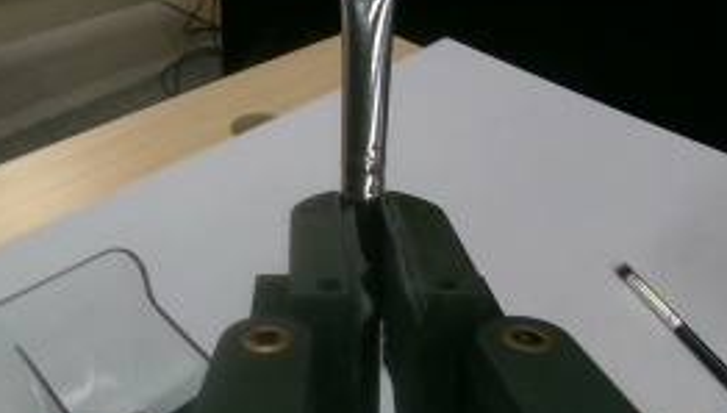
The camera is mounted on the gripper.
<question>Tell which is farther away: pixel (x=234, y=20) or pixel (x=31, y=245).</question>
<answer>Measured from the camera, the farther of pixel (x=234, y=20) and pixel (x=31, y=245) is pixel (x=234, y=20).</answer>
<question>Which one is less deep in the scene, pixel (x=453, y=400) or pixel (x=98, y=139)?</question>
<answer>Of pixel (x=453, y=400) and pixel (x=98, y=139), the one in front from the camera's view is pixel (x=453, y=400).</answer>
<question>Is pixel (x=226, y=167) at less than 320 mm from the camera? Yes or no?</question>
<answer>no</answer>
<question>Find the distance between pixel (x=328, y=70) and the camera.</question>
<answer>From the lens, pixel (x=328, y=70) is about 591 mm away.</answer>
